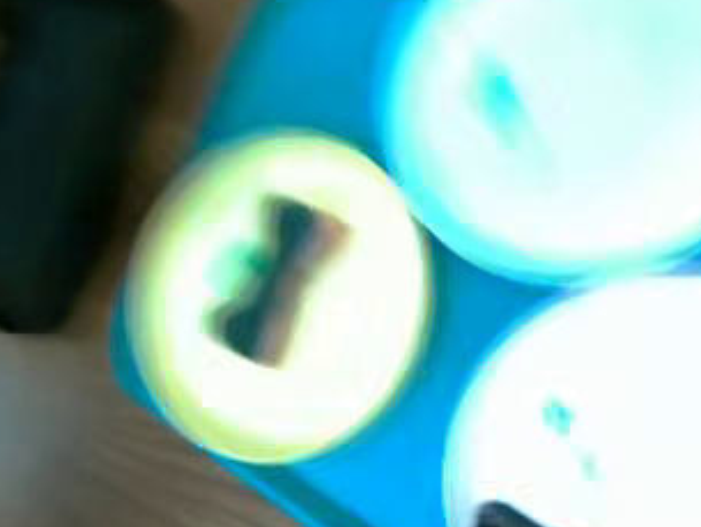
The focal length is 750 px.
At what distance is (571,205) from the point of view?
37.1 cm

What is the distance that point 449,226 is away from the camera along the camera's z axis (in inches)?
15.48

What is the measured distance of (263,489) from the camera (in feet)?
1.323

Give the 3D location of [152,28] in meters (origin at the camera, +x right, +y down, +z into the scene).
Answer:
(-0.137, -0.163, 0.502)

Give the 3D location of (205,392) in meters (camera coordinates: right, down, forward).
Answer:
(-0.085, 0.076, 0.432)

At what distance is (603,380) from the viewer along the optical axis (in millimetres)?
354

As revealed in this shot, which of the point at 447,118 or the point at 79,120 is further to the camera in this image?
the point at 79,120

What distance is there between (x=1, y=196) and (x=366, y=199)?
1.013 feet

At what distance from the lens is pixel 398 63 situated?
0.424 metres

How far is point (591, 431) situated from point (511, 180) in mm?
121

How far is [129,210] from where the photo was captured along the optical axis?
491 millimetres

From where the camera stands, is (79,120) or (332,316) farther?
(79,120)

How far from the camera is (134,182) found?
1.621ft

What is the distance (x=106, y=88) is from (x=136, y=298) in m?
0.165

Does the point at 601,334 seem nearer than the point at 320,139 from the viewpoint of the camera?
Yes

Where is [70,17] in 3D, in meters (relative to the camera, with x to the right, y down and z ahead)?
(-0.219, -0.194, 0.555)

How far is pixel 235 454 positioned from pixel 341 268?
4.60 inches

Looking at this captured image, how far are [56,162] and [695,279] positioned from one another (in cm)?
41.1

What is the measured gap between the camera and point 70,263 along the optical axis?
1.624 ft

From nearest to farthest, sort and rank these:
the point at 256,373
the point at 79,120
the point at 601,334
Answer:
the point at 601,334 < the point at 256,373 < the point at 79,120

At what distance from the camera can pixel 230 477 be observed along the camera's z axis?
0.418 metres

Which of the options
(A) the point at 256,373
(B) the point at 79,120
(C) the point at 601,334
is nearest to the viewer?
(C) the point at 601,334

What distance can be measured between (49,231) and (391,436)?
0.291 m
